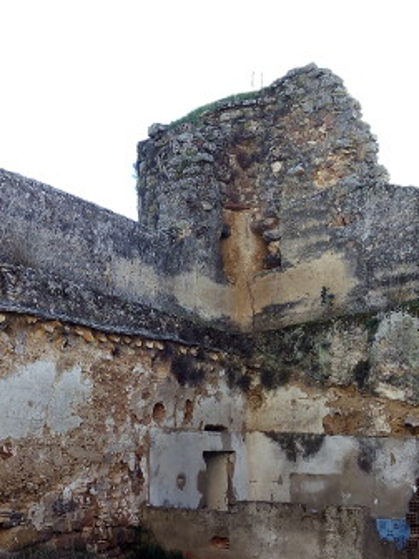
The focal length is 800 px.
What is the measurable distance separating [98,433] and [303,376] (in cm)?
291

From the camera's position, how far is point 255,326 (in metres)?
10.7

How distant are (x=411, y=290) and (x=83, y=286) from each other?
3.98 m

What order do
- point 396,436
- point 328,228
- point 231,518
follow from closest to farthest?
1. point 231,518
2. point 396,436
3. point 328,228

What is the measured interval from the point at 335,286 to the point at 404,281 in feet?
3.02

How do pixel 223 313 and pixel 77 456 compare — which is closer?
pixel 77 456

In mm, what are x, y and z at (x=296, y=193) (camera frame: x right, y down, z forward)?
(1142, -1114, 10878)

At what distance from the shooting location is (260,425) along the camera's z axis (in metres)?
9.63

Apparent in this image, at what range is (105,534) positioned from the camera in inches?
292

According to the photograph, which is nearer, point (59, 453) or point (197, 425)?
point (59, 453)

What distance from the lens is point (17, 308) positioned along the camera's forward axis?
6.75m

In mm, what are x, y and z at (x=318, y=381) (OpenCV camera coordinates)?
(1259, 1190, 9301)

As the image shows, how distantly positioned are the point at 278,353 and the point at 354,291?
3.98ft

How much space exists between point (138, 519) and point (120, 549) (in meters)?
0.37

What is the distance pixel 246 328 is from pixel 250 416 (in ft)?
4.85

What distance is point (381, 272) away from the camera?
9792 mm

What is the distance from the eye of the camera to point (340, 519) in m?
6.35

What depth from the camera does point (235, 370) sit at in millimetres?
9617

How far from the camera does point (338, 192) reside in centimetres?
1043

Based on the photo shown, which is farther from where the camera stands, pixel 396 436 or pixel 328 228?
pixel 328 228

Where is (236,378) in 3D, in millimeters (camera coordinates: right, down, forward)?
(332, 1200, 9646)

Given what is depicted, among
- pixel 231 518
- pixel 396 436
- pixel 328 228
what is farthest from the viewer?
pixel 328 228

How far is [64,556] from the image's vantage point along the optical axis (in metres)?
6.66
